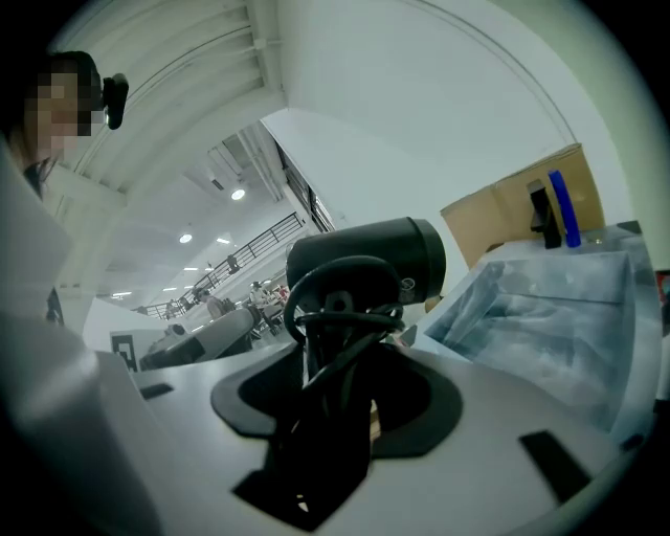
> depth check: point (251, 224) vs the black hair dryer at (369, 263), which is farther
Point (251, 224), it's more distant.
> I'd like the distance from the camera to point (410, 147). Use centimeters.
Roughly 56.2 centimeters from the viewpoint.
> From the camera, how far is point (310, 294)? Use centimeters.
The depth is 10.6 centimeters.
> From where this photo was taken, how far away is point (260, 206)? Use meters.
About 5.676 meters from the camera.
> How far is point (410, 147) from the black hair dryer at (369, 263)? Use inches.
Just about 30.2 inches.
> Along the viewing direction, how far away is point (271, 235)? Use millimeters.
Around 6202 millimeters.
